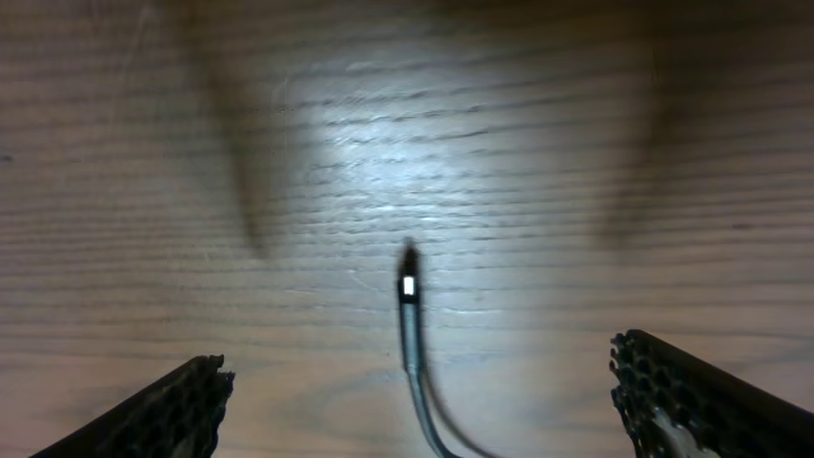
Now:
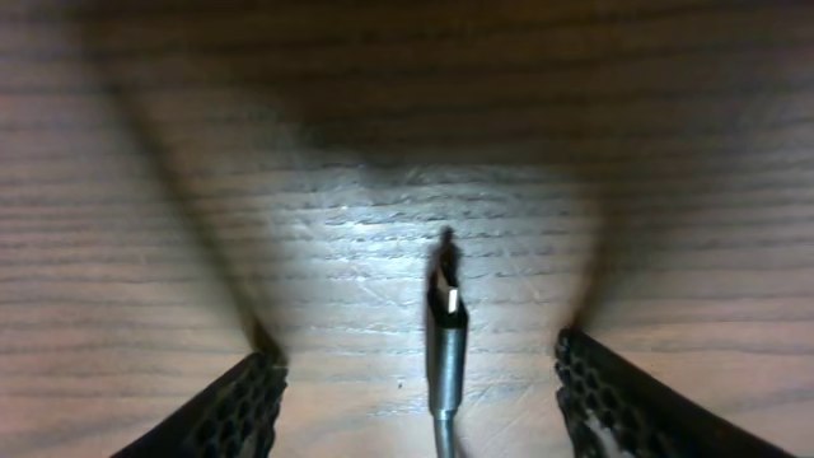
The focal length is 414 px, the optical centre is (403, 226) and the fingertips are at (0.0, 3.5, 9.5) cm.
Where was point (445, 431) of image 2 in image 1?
[416, 387]
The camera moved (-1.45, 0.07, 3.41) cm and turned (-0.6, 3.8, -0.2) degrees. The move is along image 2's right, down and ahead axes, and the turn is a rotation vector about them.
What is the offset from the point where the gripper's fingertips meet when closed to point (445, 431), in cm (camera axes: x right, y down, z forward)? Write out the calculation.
In image 1: (416, 387)
Lens distortion: small
Corrected for the turn = (416, 387) rotated by (0.6, -3.8, 0.2) degrees = (388, 382)
Parallax in x = 388 - 445 = -57 px
Pixels from centre = 388 - 403 = -15 px
Depth = (focal length * move right - pixels from centre * move ahead) / parallax = (414 * (-1.45) - (-15) * 3.41) / (-57) = (-600.3 - (-51.15)) / (-57) = -549.15 / (-57) = 9.6 cm
Right of the camera = (x - centre x) * depth / focal length = (445 - 403) * 9.6 / 414 = 1.0 cm
Down from the camera = (y - centre y) * depth / focal length = (431 - 226) * 9.6 / 414 = 4.8 cm
From the fingertips = (right, down, depth) - fingertips = (1.0, 4.8, 9.6) - (0.0, 3.5, 9.5) = (1.0, 1.3, 0.1) cm
Would closing now pinch that exact spot? maybe
